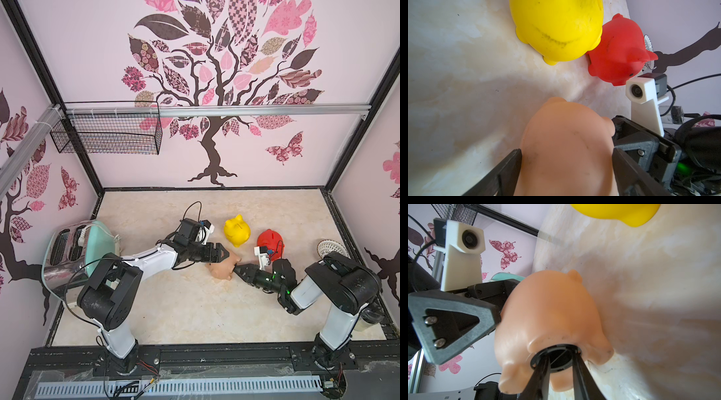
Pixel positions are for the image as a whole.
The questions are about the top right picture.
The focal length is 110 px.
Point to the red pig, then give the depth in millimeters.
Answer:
[616,50], 187 millimeters

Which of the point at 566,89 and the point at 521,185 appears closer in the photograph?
the point at 521,185

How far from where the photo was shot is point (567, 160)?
84 millimetres

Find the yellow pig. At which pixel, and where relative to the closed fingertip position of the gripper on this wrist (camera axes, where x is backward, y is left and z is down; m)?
[557,28], offset (-0.013, 0.008, -0.111)

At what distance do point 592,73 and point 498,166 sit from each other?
22.1cm

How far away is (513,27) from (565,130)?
0.151 m

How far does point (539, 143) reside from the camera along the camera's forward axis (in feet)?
0.292

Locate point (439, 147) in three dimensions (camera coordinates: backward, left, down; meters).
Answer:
(-0.102, 0.117, 0.047)

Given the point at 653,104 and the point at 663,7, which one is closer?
the point at 653,104

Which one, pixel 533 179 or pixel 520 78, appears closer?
pixel 533 179

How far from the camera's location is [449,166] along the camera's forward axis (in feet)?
0.344

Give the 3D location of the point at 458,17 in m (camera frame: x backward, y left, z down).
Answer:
(-0.118, 0.116, -0.078)

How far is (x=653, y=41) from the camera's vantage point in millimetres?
495

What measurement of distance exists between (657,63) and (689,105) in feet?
0.778

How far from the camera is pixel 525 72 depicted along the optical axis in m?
0.159

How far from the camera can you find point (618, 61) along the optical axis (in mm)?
190

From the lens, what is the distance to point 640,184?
6.2 centimetres

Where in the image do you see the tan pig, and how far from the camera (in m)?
(565, 135), 0.091 m

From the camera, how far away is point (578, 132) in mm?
93

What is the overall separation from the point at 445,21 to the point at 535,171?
0.161 m
